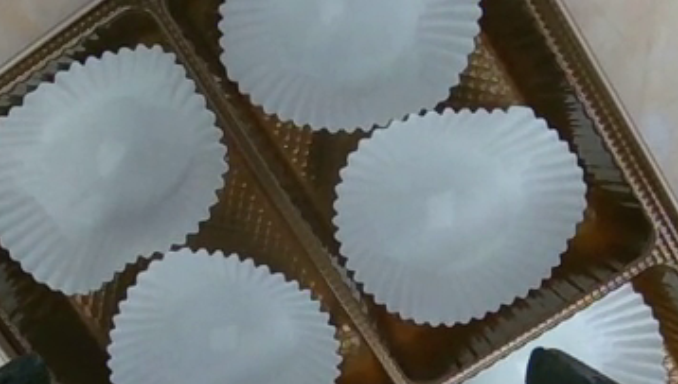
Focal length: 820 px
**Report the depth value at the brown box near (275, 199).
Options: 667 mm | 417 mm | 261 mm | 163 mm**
261 mm

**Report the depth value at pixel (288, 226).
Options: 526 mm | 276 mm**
276 mm

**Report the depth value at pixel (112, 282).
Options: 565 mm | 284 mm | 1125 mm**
284 mm

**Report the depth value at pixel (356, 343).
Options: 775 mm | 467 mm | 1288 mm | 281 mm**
281 mm

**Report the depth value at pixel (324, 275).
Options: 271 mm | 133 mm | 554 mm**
271 mm

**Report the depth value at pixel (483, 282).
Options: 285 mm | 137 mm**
285 mm

